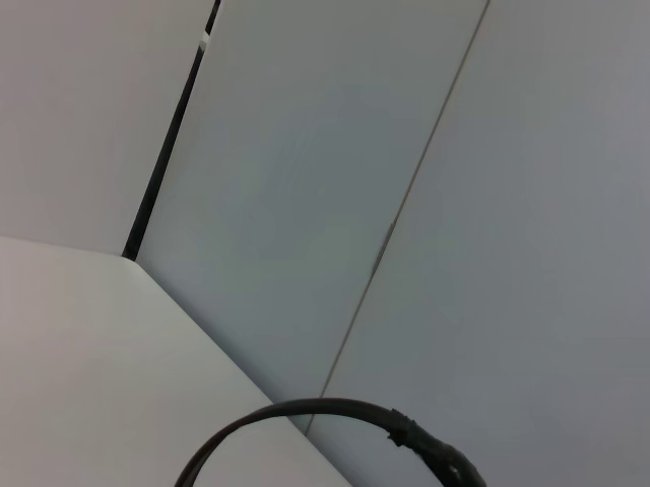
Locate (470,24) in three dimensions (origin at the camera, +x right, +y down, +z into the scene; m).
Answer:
(0.108, -0.172, 0.484)

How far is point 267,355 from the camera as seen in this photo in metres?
0.596

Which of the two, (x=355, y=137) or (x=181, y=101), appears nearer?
(x=355, y=137)

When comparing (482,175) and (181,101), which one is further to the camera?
(181,101)

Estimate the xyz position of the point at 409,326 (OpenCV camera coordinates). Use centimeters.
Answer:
(6.2, 6.4, 48.6)

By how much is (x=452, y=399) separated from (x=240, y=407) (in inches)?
7.45

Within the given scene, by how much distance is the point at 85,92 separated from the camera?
0.681 m

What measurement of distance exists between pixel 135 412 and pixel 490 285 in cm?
27.9

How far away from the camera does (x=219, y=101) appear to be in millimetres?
713

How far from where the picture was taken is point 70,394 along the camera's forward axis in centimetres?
45.6

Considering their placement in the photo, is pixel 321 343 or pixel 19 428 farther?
pixel 321 343

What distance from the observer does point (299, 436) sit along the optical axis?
526 millimetres

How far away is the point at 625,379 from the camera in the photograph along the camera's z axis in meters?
0.373

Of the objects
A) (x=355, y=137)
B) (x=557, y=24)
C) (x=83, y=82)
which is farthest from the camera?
(x=83, y=82)

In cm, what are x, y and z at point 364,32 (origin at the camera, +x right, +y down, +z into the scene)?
(2.9, -19.3, 56.3)

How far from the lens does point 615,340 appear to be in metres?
0.379

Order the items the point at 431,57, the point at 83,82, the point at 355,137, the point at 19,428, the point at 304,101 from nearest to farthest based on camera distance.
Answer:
1. the point at 19,428
2. the point at 431,57
3. the point at 355,137
4. the point at 304,101
5. the point at 83,82

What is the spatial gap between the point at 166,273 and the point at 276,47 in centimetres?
29.9

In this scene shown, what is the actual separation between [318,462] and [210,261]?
0.892 feet

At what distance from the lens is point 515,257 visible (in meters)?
0.432

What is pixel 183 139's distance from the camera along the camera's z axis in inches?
29.96

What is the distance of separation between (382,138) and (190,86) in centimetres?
32.7

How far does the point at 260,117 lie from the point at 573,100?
0.338 m
